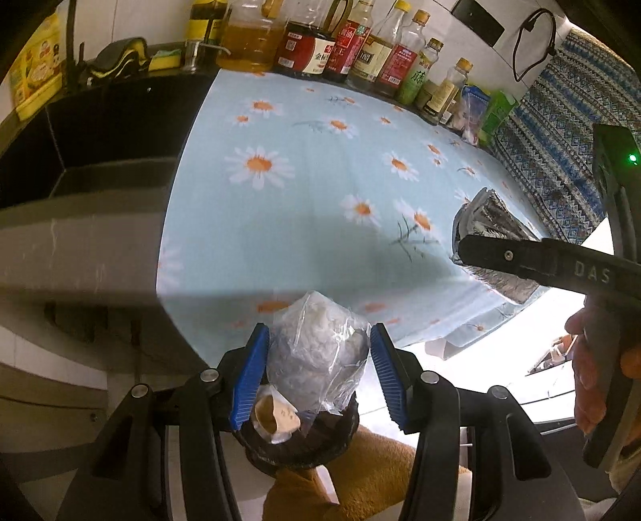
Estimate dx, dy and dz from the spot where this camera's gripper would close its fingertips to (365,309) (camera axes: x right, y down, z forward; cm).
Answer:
(4.2, 0.6, 10.5)

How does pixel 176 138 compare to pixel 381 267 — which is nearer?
pixel 381 267

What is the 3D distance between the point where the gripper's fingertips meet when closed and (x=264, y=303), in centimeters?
5.8

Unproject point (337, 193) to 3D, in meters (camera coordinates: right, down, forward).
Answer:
(0.014, -0.068, 0.221)

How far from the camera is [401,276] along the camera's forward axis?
19.8 cm

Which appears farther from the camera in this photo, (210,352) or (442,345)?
(442,345)

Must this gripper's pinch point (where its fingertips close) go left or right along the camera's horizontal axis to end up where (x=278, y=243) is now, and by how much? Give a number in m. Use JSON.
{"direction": "left", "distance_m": 0.031}

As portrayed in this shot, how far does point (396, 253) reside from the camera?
0.683 ft

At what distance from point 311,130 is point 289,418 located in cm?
47.8

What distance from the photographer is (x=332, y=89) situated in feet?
1.257

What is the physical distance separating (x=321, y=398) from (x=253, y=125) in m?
0.271

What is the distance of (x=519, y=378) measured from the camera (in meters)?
1.283

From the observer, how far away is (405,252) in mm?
213

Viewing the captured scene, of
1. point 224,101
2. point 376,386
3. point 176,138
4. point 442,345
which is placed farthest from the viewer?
point 376,386

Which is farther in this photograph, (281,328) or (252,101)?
(252,101)

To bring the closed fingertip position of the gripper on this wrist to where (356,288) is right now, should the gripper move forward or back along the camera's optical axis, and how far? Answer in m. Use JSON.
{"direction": "forward", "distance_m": 0.050}

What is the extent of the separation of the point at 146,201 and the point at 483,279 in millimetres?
251

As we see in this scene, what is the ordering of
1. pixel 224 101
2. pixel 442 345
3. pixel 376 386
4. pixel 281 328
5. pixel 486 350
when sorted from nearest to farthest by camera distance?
pixel 281 328
pixel 224 101
pixel 442 345
pixel 376 386
pixel 486 350

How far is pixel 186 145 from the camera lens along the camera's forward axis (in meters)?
0.189

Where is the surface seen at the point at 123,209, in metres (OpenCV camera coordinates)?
(-0.151, -0.044, 0.140)

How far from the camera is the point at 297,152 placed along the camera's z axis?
0.768 feet

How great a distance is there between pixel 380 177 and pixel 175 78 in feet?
1.273

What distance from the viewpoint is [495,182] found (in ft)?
1.508

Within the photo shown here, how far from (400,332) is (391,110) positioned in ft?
1.442

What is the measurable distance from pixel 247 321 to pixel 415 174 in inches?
10.65

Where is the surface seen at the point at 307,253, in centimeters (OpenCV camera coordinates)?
(-1.0, -1.0, 17.7)

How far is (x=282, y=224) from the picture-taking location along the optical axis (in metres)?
0.182
